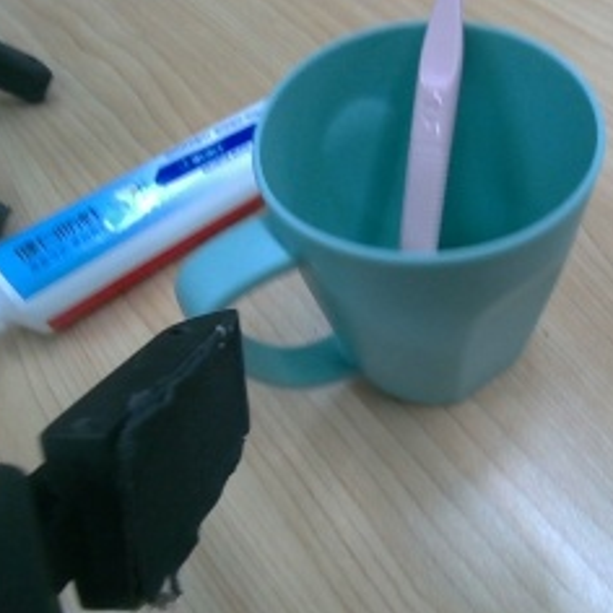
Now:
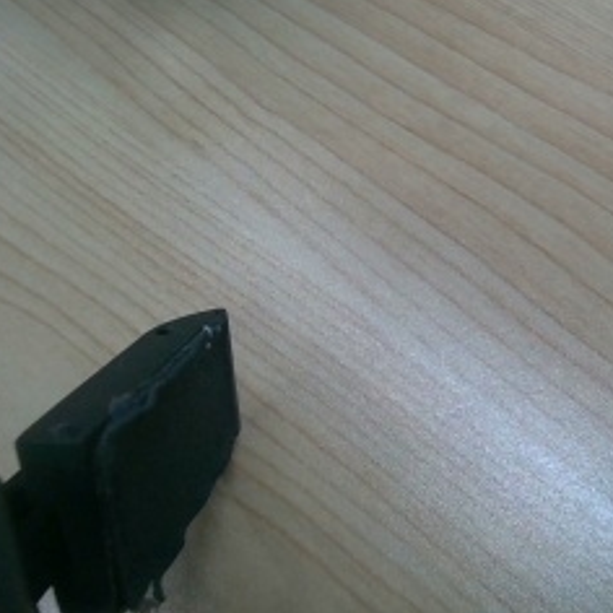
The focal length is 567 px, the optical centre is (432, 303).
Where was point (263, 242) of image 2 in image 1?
out of view
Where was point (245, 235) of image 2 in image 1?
out of view
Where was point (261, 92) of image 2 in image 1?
[412, 569]
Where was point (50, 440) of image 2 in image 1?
on the gripper
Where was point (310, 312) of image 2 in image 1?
out of view
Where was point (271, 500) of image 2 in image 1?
out of view
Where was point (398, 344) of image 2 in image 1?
out of view
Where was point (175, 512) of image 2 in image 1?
on the gripper
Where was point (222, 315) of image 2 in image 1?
on the gripper
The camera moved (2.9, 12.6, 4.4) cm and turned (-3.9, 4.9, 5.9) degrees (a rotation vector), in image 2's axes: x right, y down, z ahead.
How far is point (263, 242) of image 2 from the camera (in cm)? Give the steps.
Same point in image 1: out of view, so can't triangulate
Estimated depth ≈ 11.8 cm
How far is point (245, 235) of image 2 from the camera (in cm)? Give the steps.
Same point in image 1: out of view, so can't triangulate
Estimated depth ≈ 11.9 cm
